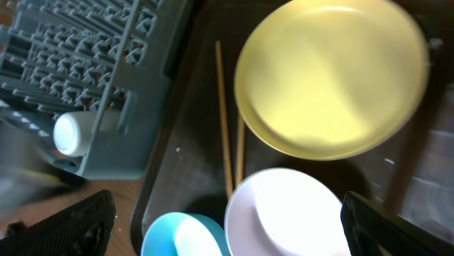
(1) The black tray at (183, 180), relative to the gripper: left side or right side?
Solution: Left
(2) Would the black tray at (183, 180) remain out ahead of the end effector after it moves 300 mm forward?
Solution: No
